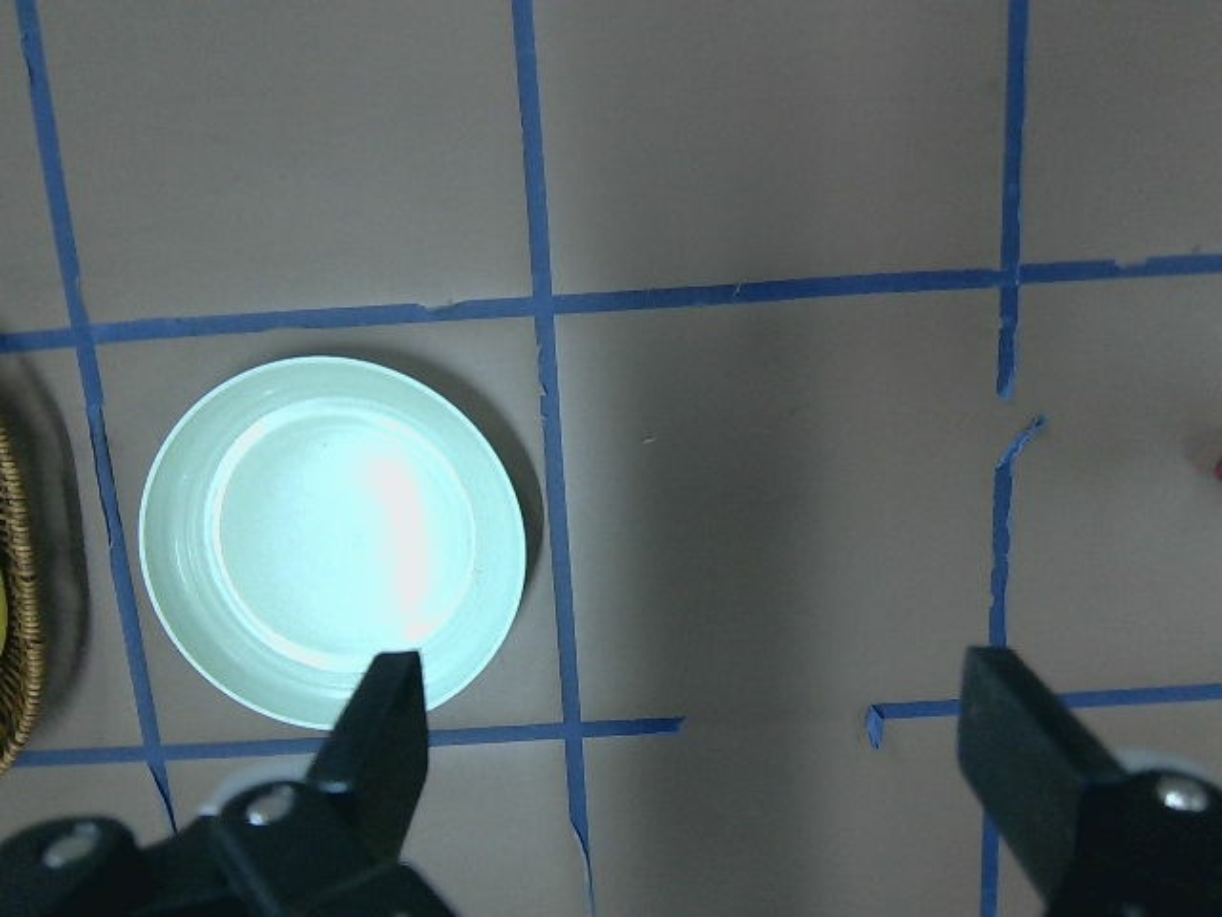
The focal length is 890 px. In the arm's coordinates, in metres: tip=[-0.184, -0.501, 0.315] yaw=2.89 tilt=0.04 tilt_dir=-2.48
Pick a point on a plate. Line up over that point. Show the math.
Plate: at (333, 516)
Going straight down, the gripper lands at: (647, 424)
Gap right in the picture ≈ -0.168 m
Gap up in the picture ≈ -0.046 m
Picture right, in the arm's axes = (cos(yaw), sin(yaw)) = (cos(2.89), sin(2.89)) = (-0.969, 0.249)
Picture up, in the arm's axes = (-sin(yaw), cos(yaw)) = (-0.249, -0.969)
Move = gap right × picture right + gap up × picture up = -0.168 × (-0.969, 0.249) + (-0.046) × (-0.249, -0.969) = (0.174, 0.003) m
New position = tip + move = (-0.184, -0.501) + (0.174, 0.003) = (-0.010, -0.498) m
Distance to move = √(0.174² + 0.003²) = 0.174 m
Already lined up (within 0.02 m)? 0.174 ≥ 0.02, so no
